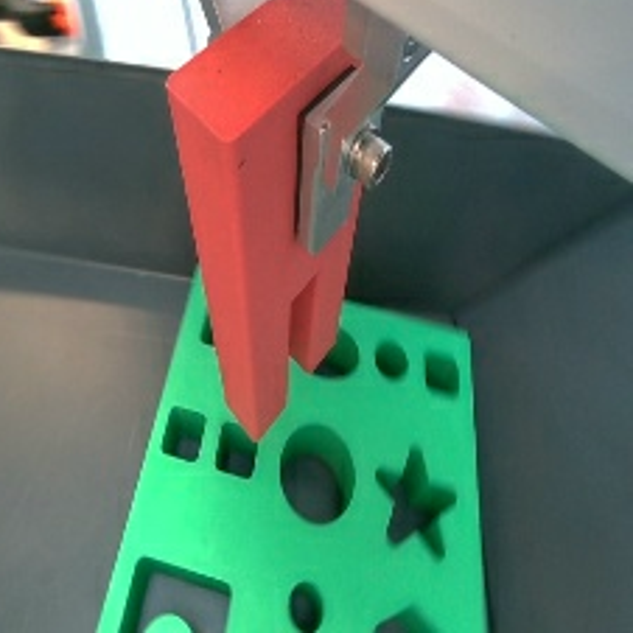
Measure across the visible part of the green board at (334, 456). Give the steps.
Actual size ≈ 23.3 cm
Edge pixels: (147, 456), (474, 456)
Size in the image = 474 - 147 = 327 px
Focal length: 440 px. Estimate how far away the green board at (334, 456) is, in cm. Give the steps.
Depth = focal length · actual size / size in the image = 440 · 23.3 / 327 = 31.4 cm
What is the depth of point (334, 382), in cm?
33.4
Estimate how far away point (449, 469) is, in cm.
30.8
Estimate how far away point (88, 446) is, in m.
0.353
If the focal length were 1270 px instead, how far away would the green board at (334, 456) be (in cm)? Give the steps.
Depth = focal length · actual size / size in the image = 1270 · 23.3 / 327 = 90.5 cm
